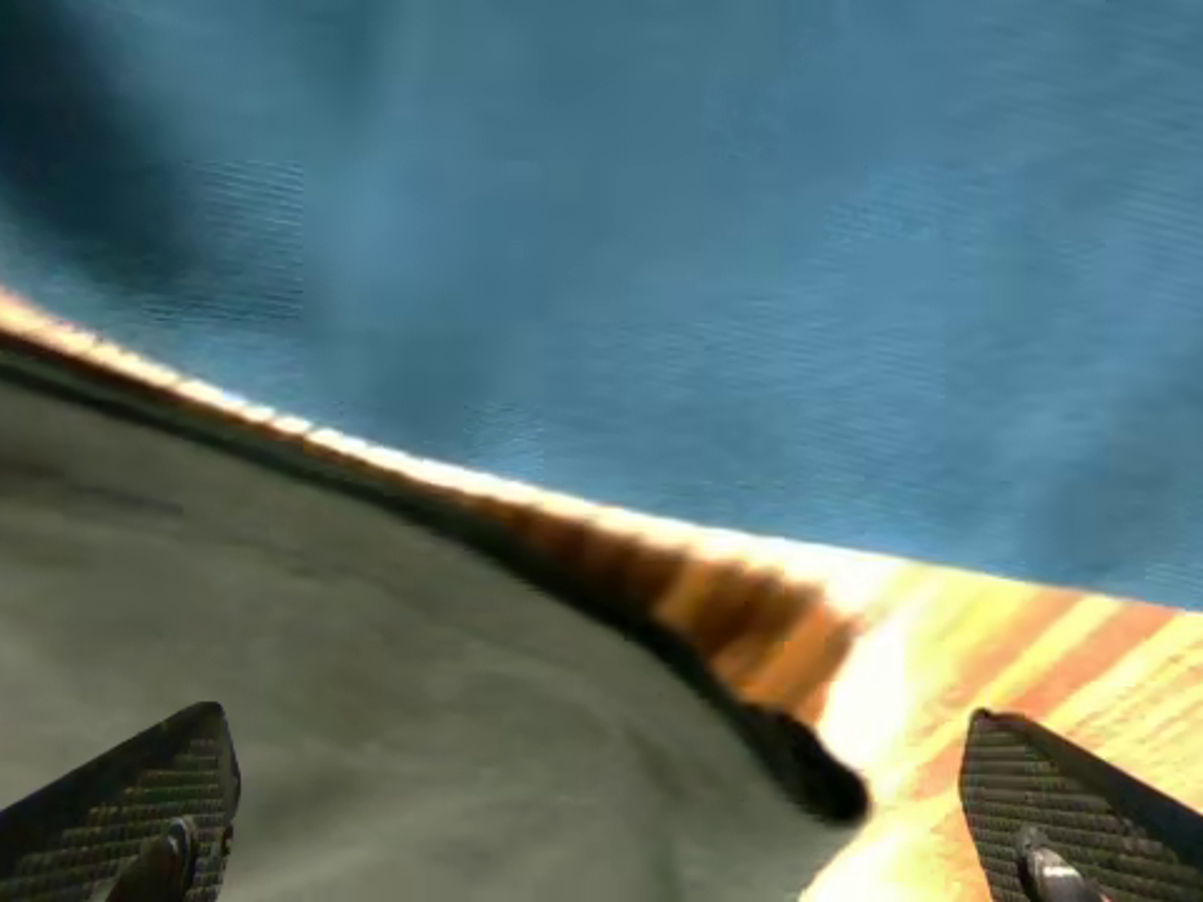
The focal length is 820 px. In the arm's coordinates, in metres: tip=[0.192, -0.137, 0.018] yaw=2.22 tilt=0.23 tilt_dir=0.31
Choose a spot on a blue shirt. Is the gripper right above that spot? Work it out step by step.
Blue shirt: at (828, 251)
Going straight down, the gripper lands at: (633, 555)
Offset right in the picture ~ 0.020 m
Offset up in the picture ~ 0.048 m
Picture right, in the arm's axes = (cos(yaw), sin(yaw)) = (cos(2.22), sin(2.22)) = (-0.605, 0.797)
Picture up, in the arm's axes = (-sin(yaw), cos(yaw)) = (-0.797, -0.605)
Move = offset right * picture right + offset up * picture up = 0.020 * (-0.605, 0.797) + 0.048 * (-0.797, -0.605) = (-0.050, -0.013) m
Target = tip + move = (0.192, -0.137) + (-0.050, -0.013) = (0.142, -0.150) m
Length of the move = sqrt((-0.050)**2 + (-0.013)**2) = 0.052 m
Lined up (within 0.02 m)? 0.052 >= 0.02, so no
